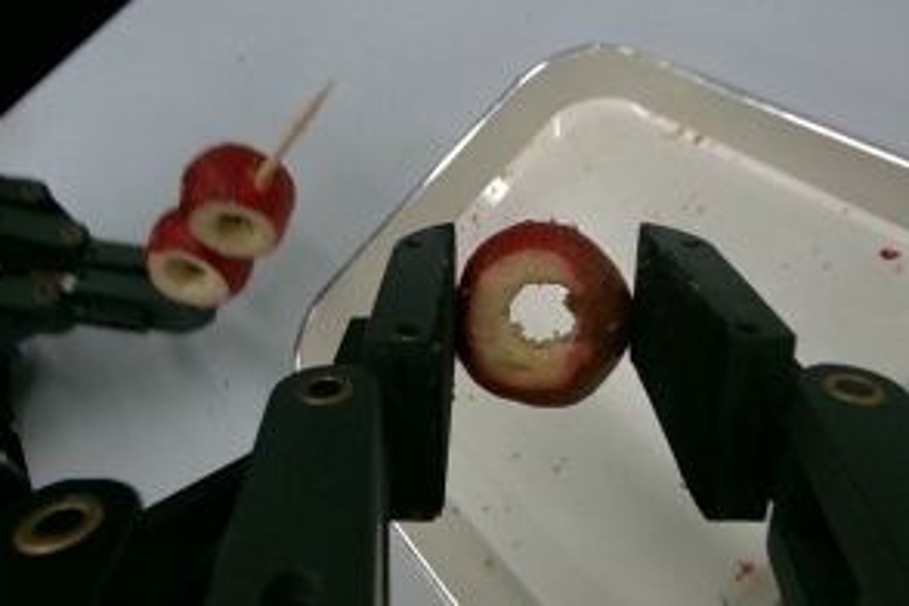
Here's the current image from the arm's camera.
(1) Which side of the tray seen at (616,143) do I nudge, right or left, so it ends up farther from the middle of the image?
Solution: left
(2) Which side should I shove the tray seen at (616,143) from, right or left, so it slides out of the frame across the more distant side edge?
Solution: right
